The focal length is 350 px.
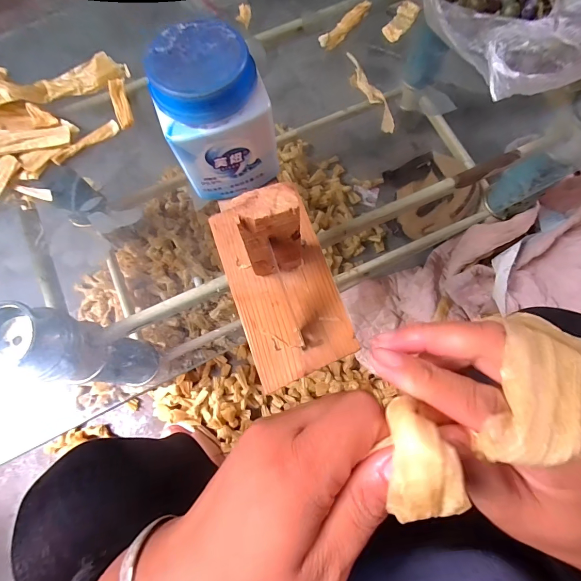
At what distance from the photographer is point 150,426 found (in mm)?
738

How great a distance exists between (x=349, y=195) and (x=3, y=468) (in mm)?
935

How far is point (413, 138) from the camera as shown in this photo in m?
0.845

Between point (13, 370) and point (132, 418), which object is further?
point (132, 418)

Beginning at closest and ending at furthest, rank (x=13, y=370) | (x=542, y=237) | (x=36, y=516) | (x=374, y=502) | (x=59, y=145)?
(x=374, y=502) → (x=36, y=516) → (x=59, y=145) → (x=13, y=370) → (x=542, y=237)

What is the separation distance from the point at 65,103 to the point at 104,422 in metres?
0.603

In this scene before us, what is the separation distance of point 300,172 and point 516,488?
790 mm

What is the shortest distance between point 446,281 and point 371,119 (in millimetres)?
428

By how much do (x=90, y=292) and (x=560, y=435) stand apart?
0.867 m

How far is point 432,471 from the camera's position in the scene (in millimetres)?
123

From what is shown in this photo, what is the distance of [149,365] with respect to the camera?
33.0 centimetres

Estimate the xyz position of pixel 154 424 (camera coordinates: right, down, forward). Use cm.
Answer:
(-28.5, 27.9, 73.9)

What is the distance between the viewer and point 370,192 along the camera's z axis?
86.5cm

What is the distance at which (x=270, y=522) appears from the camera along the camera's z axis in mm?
130

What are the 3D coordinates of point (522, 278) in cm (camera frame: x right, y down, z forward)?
(47.5, -2.4, 72.6)

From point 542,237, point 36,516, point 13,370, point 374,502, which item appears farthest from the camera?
point 542,237

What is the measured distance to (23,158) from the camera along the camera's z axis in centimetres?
38.2

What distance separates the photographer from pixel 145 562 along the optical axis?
16.2cm

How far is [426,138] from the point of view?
0.832m

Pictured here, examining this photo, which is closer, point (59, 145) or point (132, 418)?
point (59, 145)

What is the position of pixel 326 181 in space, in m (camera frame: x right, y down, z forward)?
(0.087, -0.259, 0.846)

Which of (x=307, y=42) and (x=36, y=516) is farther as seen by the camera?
(x=307, y=42)
